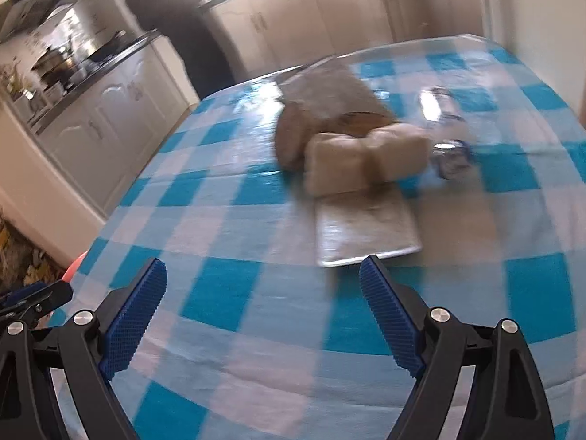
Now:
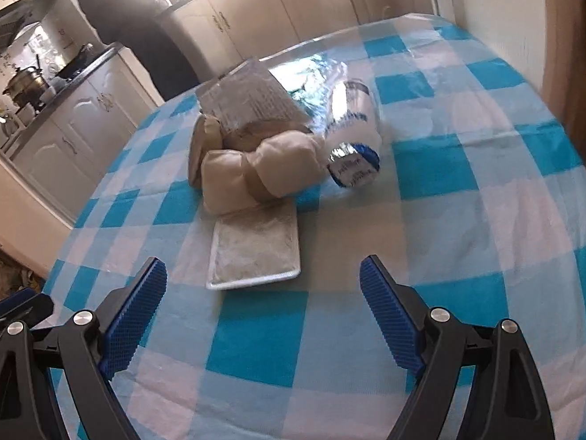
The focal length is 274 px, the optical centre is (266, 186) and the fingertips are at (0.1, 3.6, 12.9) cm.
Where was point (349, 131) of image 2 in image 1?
[451, 130]
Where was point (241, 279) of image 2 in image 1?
[362, 255]
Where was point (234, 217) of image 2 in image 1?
[339, 199]
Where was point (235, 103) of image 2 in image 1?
[321, 95]
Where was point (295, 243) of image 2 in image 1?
[408, 223]
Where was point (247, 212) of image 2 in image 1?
[354, 194]
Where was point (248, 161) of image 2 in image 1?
[364, 145]
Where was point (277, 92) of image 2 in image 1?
[365, 90]
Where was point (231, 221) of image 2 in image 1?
[337, 202]
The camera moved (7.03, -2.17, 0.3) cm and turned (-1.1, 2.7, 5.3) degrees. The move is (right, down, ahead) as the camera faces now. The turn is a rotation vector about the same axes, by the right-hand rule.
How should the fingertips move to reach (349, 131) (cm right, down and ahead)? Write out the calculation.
In image 1: (451, 130)
Lens distortion: too large to triangulate
Depth by eye ≈ 16.3 cm
Right of the camera ≈ 5.2 cm
Down from the camera ≈ -3.4 cm
From the fingertips = (right, down, depth) - fingertips = (5.2, -3.4, 16.3) - (0.1, 3.6, 12.9) = (5.1, -7.0, 3.4) cm
Is that point where the fingertips would close? no
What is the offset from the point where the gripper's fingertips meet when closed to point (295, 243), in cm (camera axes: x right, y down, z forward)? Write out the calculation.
In image 1: (408, 223)
Lens distortion: too large to triangulate
Depth by eye ≈ 16.0 cm
Right of the camera = (x - centre x) · depth / focal length = (295 - 266) · 16.0 / 274 = 1.7 cm
Down from the camera = (y - centre y) · depth / focal length = (243 - 186) · 16.0 / 274 = 3.3 cm
From the fingertips = (right, down, depth) - fingertips = (1.7, 3.3, 16.0) - (0.1, 3.6, 12.9) = (1.6, -0.3, 3.1) cm
Is that point where the fingertips would close? no
